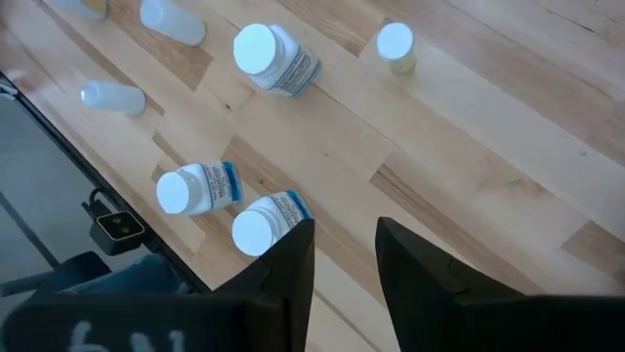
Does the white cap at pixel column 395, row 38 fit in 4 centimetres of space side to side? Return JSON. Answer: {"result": true}
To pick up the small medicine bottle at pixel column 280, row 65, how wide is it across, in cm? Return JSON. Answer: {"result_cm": 4.8}
